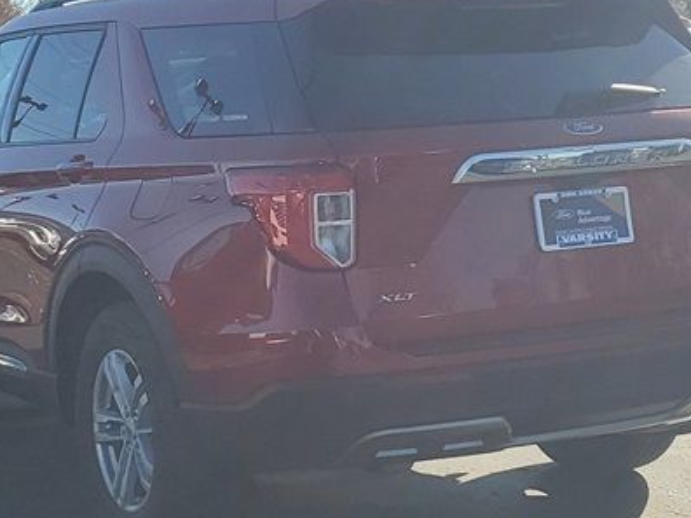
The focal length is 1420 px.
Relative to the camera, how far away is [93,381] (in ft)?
16.0

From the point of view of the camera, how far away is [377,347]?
3.98 metres

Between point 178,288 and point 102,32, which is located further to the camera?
point 102,32

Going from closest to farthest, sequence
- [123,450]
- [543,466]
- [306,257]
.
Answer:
[306,257]
[123,450]
[543,466]

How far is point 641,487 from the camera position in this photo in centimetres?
545

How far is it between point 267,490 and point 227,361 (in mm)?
1444

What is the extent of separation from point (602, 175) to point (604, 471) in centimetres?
168

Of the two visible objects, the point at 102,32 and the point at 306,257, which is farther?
the point at 102,32

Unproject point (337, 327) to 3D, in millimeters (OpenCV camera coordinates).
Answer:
(-22, 190, 3956)

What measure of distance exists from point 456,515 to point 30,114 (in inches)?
89.0

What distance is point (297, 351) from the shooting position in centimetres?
397

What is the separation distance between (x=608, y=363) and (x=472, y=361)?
17.8 inches

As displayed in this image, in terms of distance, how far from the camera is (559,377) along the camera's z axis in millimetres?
4144

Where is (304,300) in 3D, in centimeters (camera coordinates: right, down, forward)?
(-12, 12, 398)

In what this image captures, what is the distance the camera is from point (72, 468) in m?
5.93

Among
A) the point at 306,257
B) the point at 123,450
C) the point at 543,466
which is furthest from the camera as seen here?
the point at 543,466

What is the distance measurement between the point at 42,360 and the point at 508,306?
78.1 inches

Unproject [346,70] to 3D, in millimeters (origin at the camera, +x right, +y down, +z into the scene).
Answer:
(3, -565, 4253)

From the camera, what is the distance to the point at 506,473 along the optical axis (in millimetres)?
5689

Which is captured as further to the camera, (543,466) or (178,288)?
(543,466)

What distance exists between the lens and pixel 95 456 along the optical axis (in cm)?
493

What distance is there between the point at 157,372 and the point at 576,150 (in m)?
1.45

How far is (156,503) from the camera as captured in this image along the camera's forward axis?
451cm
